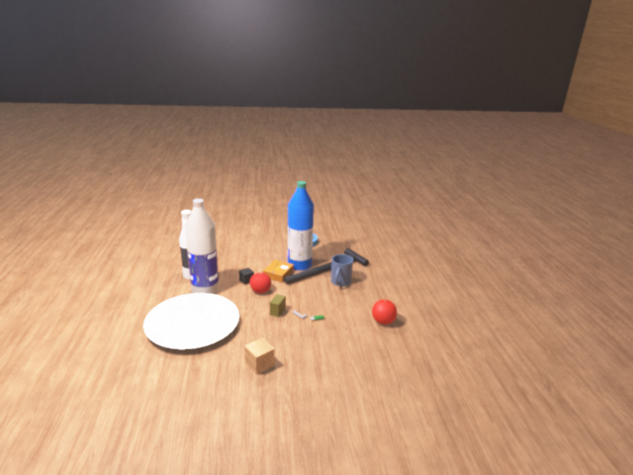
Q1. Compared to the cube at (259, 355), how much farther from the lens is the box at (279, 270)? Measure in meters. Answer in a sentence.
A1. Compared with the cube at (259, 355), the box at (279, 270) is farther from the lens by 0.43 metres.

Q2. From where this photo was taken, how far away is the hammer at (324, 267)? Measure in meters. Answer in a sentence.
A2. The hammer at (324, 267) is at a depth of 1.59 metres.

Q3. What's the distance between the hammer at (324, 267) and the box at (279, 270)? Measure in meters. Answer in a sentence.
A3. The actual distance between the hammer at (324, 267) and the box at (279, 270) is close to 0.16 metres.

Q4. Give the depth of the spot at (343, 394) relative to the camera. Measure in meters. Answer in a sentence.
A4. From where the picture was taken, the spot at (343, 394) is about 1.09 metres away.

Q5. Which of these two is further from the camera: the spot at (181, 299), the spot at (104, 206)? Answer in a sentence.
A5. Of the spot at (181, 299) and the spot at (104, 206), the more distant from the viewpoint is the spot at (104, 206).

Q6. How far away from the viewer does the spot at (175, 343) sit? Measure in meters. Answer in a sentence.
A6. The spot at (175, 343) lies at roughly 1.22 metres from the camera.

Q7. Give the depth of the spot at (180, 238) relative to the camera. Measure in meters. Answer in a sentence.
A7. Seen from the camera, the spot at (180, 238) lies at a depth of 1.48 metres.

